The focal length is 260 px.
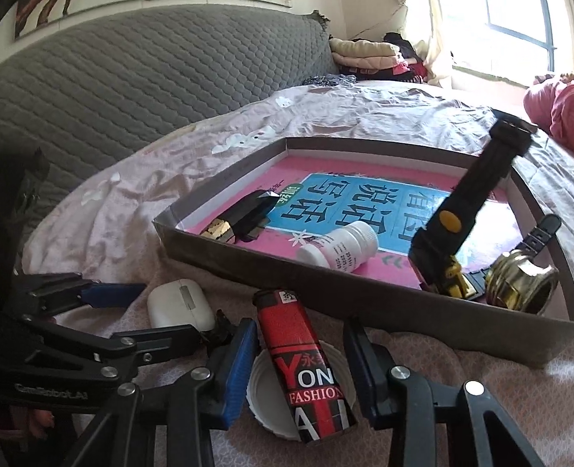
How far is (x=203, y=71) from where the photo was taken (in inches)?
31.74

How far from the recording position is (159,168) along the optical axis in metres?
0.418

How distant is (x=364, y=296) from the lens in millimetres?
114

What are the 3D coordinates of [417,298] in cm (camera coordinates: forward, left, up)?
(9.8, -5.6, -2.7)

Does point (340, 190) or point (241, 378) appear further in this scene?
point (340, 190)

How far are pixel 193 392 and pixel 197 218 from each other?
0.195 meters

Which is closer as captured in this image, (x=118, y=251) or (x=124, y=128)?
(x=118, y=251)

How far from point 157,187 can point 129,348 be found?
32.6 centimetres

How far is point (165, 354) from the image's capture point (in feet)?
0.364

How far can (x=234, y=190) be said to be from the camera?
0.912 feet

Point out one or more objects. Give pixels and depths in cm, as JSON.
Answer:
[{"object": "red lighter", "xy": [304, 362], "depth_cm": 9.4}, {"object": "box", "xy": [387, 312], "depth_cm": 11.2}, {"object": "white lid", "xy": [262, 400], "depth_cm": 9.1}]

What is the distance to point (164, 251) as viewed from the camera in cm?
20.8

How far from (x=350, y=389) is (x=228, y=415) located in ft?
0.207

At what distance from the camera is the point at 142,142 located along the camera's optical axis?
0.679m

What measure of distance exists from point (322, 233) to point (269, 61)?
1235 millimetres

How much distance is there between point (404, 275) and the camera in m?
0.146

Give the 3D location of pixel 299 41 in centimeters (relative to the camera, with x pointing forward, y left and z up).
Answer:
(123.1, -5.2, 116.6)

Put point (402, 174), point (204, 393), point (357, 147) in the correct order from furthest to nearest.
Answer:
point (357, 147), point (402, 174), point (204, 393)
